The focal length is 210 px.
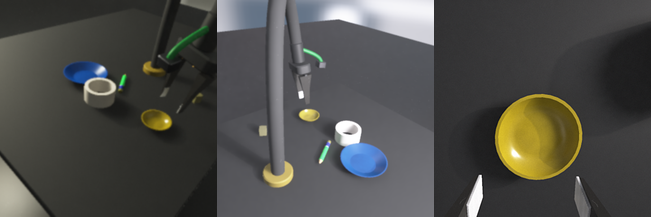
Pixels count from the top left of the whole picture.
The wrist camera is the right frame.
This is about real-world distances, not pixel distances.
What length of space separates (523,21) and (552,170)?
15.0 cm

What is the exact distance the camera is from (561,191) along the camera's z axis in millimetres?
233

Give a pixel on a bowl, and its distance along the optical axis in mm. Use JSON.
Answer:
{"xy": [538, 136], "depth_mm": 215}

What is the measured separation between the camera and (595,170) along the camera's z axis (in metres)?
0.237

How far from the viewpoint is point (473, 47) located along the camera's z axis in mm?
195

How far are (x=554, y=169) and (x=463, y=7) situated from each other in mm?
181

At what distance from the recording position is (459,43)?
0.630 ft

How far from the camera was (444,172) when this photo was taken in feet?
0.674

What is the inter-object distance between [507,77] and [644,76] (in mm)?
146

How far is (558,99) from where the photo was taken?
198 millimetres

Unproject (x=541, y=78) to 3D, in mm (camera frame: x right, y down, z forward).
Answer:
(-2, -31, 212)

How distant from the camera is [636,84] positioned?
232mm

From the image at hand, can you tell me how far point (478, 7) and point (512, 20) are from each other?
0.034m

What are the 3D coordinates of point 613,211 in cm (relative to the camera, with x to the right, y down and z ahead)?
(8.2, 11.9, 24.9)

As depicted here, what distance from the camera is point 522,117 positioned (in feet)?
0.686
